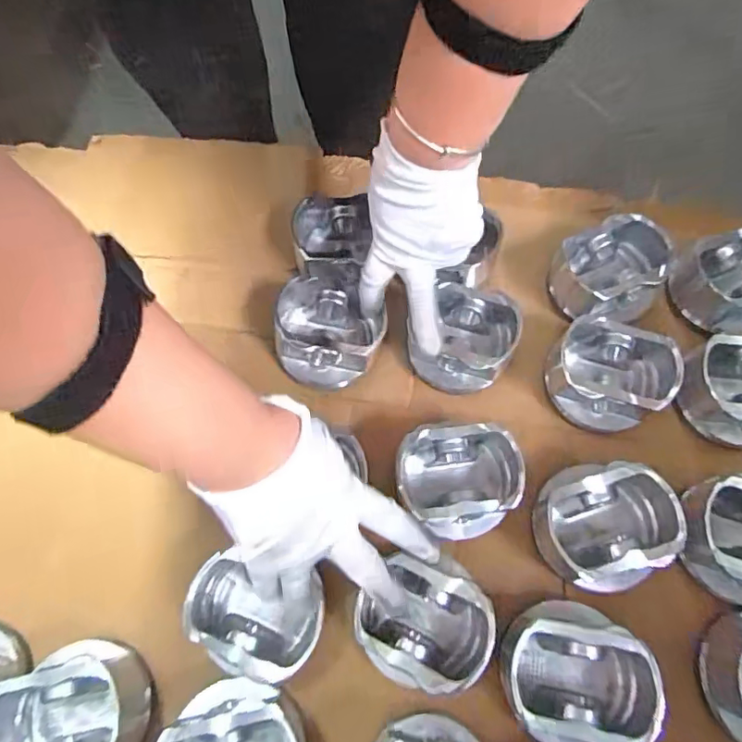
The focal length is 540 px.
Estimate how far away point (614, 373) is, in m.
0.426
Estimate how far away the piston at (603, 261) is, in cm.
48.5
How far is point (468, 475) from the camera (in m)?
0.393
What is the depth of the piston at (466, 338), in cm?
48.2
